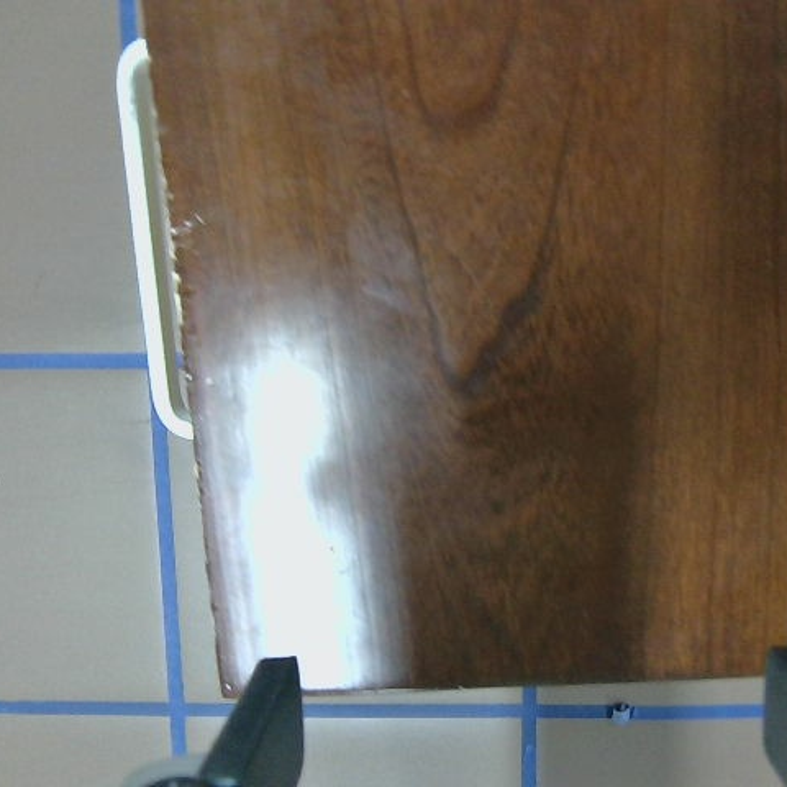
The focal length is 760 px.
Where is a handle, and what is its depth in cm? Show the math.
Location: (148, 213)
Edge pixels: (129, 46), (174, 433)
Size in the image = sqrt((174 - 129)^2 + (433 - 46)^2) = 390 px
Real size: about 17.8 cm
Depth = focal length * real size / size in the image = 760 * 17.8 / 390 = 34.7 cm
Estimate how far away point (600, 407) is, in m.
0.273
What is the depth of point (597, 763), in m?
0.523
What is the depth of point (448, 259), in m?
0.266
